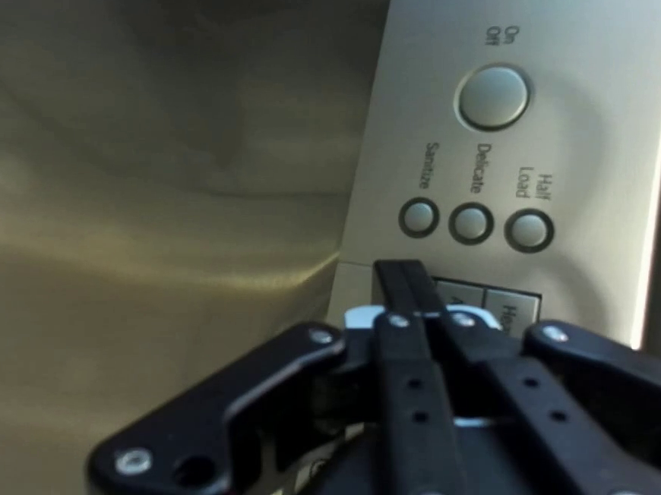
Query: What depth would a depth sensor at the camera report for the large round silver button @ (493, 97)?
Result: 179 mm
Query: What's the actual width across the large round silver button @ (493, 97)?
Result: 21 mm
